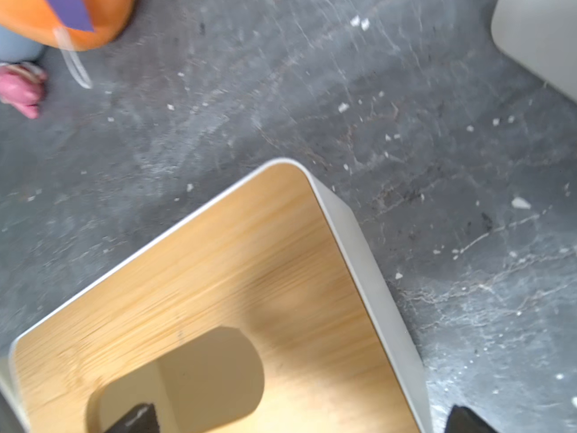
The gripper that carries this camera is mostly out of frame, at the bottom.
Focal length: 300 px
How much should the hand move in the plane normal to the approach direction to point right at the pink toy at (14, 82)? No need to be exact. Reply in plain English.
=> Go 285 millimeters to the left and 93 millimeters up.
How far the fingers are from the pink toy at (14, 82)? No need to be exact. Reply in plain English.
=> Approximately 398 millimeters.
